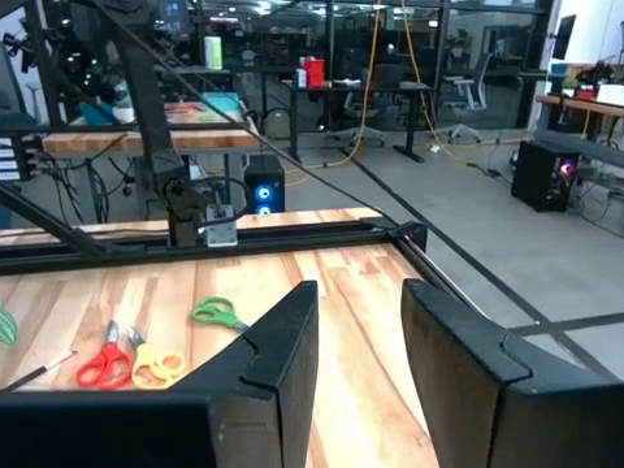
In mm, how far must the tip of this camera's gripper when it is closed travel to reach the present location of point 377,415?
357

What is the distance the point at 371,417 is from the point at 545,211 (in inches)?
138.82

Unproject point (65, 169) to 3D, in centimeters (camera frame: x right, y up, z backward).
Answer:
(-96.5, 25.3, -168.3)

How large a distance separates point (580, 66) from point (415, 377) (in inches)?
180.43

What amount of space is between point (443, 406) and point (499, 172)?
186.65 inches

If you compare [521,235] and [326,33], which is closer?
[521,235]

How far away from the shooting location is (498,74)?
16.879 feet

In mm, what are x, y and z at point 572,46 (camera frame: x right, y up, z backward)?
(2668, 1921, -4178)

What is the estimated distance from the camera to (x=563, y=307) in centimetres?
214.5

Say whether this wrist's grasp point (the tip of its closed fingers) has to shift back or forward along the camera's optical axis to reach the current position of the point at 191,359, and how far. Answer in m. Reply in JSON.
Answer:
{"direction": "forward", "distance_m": 0.387}

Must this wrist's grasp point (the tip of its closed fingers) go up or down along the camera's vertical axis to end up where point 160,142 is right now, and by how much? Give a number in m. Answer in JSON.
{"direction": "up", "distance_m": 0.157}

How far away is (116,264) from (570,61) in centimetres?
490.2

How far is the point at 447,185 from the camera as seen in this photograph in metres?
3.991

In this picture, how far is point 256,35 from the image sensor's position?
15.110 feet

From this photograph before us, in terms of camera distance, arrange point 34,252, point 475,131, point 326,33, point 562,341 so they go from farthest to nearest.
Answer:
point 475,131
point 326,33
point 562,341
point 34,252

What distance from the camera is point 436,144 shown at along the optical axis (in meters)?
5.372

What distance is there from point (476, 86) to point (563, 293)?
3784 mm

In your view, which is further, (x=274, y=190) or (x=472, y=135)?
(x=472, y=135)

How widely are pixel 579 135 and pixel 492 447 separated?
13.649ft

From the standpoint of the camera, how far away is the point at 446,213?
3.324 m

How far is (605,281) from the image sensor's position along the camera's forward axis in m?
2.383

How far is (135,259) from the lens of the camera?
69.4cm

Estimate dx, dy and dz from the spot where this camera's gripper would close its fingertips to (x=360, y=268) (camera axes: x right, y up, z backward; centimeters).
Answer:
(6.7, -3.9, -59.0)

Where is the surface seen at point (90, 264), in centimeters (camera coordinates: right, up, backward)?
(-35.2, -4.9, -68.3)

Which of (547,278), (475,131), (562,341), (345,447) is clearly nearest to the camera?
(345,447)

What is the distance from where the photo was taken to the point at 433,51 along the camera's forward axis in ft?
16.128

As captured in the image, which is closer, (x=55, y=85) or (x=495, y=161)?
(x=55, y=85)
